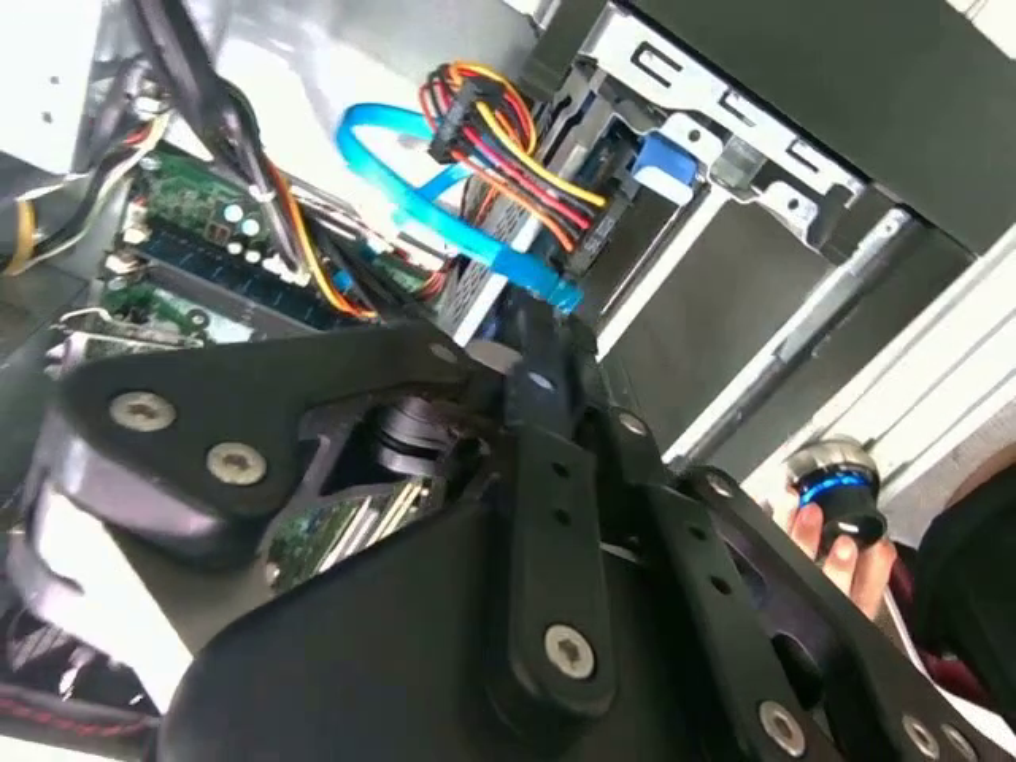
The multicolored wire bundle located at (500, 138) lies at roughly 16.8 cm from the camera.
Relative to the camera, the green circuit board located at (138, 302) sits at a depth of 34.0 cm.
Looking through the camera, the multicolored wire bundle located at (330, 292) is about 29.4 cm away.
